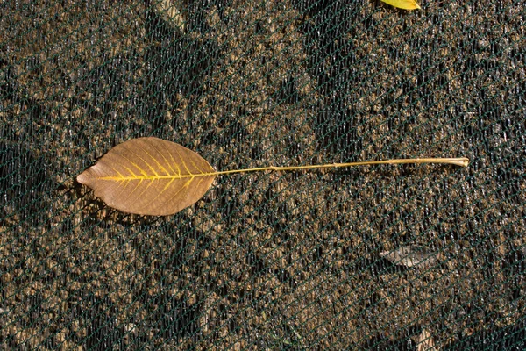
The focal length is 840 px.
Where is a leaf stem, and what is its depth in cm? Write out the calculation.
Position in the image: (352, 164)
Opposite edges: (214, 173), (468, 159)
Size in pixels = sqrt((468 - 214)^2 + (173 - 159)^2) = 254 px
True size: about 14.9 cm
Distance = focal length * true size / size in pixels = 840 * 14.9 / 254 = 49.3 cm
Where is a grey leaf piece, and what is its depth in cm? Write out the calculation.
Position in the image: (411, 256)
Opposite edges: (380, 254), (437, 258)
Size in pixels = sqrt((437 - 380)^2 + (258 - 254)^2) = 57 px
True size: about 3.4 cm
Distance = focal length * true size / size in pixels = 840 * 3.4 / 57 = 50.1 cm
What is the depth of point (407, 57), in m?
0.512
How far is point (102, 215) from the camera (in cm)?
50.4
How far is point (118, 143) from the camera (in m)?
0.509
